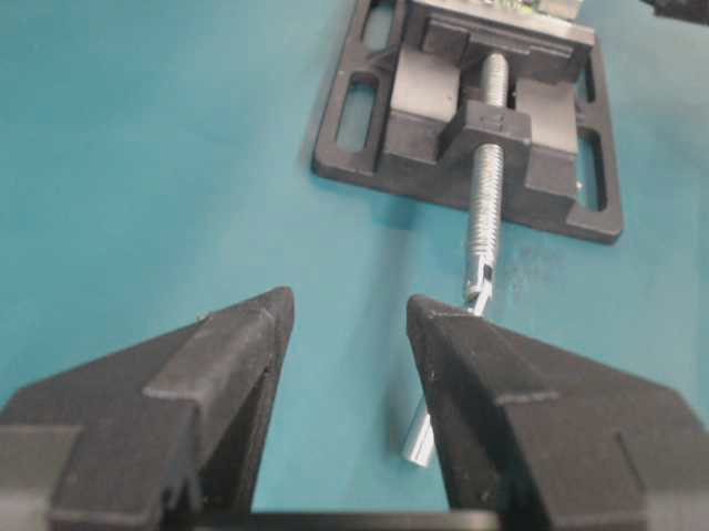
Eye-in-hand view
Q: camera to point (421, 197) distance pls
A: Estimated at 36.8 cm.
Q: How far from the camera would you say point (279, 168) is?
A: 36.4 cm, roughly.
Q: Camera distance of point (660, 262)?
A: Point (660, 262) sits about 37.4 cm away.
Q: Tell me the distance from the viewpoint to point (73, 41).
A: Point (73, 41) sits about 39.5 cm away.
